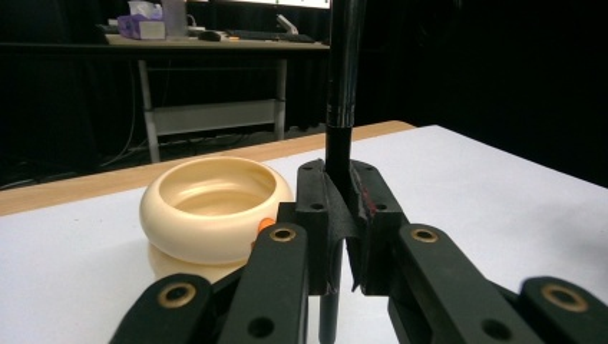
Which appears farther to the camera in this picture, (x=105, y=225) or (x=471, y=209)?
(x=471, y=209)

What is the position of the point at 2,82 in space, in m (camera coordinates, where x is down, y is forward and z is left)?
(-0.373, 1.280, 1.249)

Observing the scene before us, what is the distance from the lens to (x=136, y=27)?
3.421ft

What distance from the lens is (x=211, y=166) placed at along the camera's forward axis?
0.824 ft

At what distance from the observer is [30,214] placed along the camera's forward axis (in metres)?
0.316

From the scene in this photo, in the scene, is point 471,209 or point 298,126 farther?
point 298,126

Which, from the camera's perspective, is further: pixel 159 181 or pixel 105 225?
pixel 105 225

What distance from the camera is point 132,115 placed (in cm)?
153.9

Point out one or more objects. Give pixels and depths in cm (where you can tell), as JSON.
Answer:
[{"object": "holder", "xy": [215, 208], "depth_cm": 25.6}, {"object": "pen", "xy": [344, 79]}]

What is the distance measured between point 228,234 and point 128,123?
1635 millimetres

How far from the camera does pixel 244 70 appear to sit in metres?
1.771

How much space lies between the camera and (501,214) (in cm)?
39.9

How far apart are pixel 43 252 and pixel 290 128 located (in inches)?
83.80

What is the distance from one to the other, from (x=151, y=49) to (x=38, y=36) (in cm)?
57.9

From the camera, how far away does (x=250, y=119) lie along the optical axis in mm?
1909

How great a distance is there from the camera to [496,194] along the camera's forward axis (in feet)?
1.470

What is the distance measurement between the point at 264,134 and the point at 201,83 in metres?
0.663

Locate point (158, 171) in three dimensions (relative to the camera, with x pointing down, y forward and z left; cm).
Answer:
(-0.2, 44.8, 21.1)
